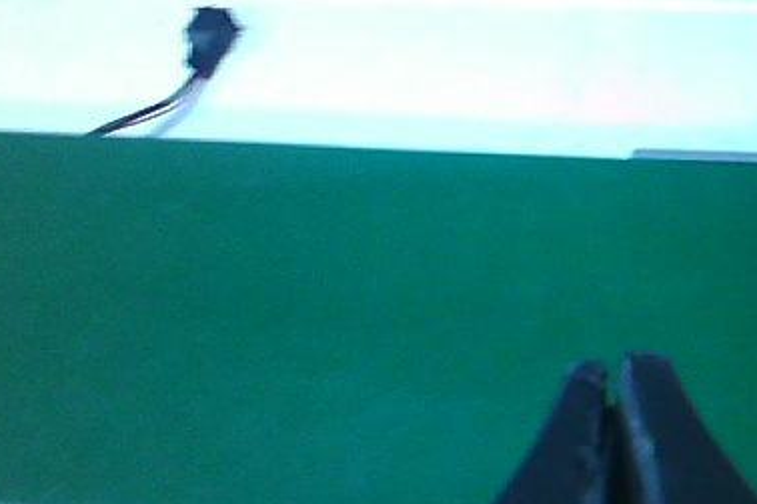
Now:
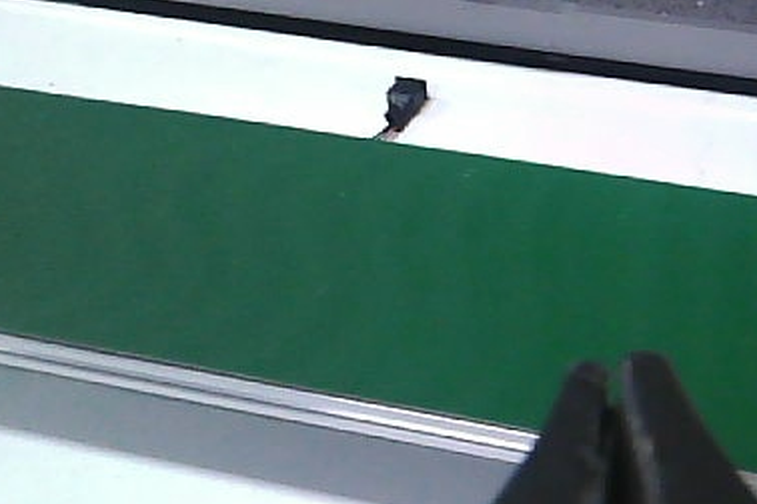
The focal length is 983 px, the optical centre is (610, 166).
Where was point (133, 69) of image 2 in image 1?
out of view
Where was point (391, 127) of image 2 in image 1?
[197, 74]
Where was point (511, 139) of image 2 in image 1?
[342, 73]
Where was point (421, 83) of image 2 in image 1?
[224, 12]
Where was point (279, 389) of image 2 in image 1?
out of view
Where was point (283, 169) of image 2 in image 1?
[19, 197]
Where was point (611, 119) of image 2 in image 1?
[462, 29]
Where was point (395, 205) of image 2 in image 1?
[164, 234]
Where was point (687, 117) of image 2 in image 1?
[554, 15]
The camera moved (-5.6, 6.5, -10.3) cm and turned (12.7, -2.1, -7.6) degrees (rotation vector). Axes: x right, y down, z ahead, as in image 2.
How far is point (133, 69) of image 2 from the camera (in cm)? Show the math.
Match in image 1: out of view, so can't triangulate
Depth ≈ 66.9 cm
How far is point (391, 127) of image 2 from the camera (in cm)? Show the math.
Match in image 1: (197, 74)
Lens distortion: small
Corrected for the turn = (197, 74) rotated by (-12.7, 2.1, 7.6) degrees = (241, 241)
Shift in x = 241 − 391 = -150 px
Pixels from centre = 241 − 610 = -369 px
Depth = (focal length × move right − pixels from centre × move ahead) ÷ shift = (983 × (-5.6) − (-369) × (-10.3)) ÷ (-150) = (-5504.8 − 3800.7) ÷ (-150) = -9305.5 ÷ (-150) = 62.0 cm
